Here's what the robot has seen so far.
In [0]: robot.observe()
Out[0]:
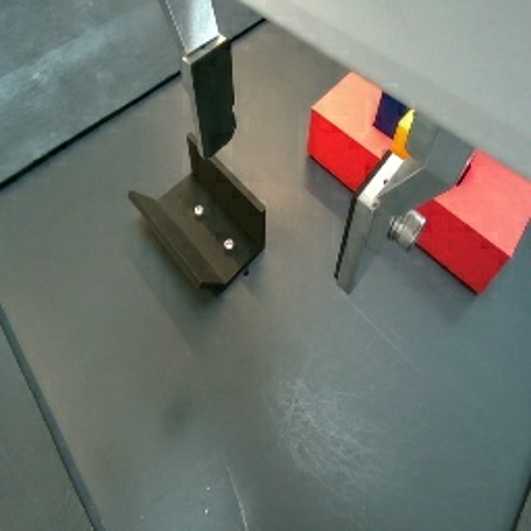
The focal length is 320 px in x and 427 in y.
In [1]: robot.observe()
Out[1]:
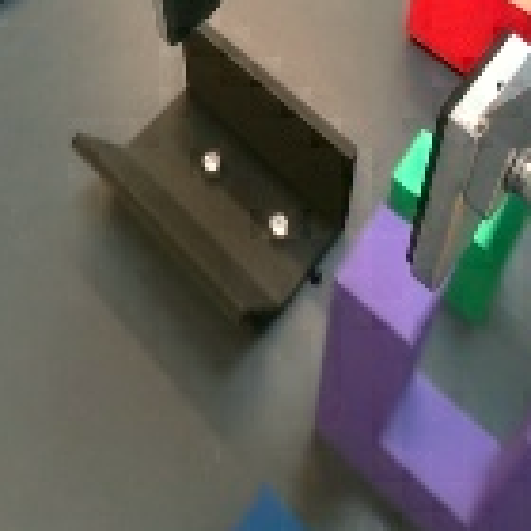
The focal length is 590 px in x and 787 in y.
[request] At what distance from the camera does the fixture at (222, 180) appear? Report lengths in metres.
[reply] 0.334 m
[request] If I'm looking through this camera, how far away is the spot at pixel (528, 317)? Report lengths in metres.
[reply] 0.304 m
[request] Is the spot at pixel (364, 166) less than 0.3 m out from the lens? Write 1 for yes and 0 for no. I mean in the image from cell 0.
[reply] 0
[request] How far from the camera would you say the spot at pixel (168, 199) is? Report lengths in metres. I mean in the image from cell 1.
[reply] 0.321 m
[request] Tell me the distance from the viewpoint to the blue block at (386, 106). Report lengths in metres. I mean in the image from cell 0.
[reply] 0.342 m
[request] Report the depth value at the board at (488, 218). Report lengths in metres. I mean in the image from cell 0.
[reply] 0.304 m
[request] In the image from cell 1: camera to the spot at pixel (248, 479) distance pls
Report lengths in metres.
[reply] 0.271 m
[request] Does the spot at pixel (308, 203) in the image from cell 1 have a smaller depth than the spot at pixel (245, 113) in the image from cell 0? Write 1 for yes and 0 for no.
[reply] 1
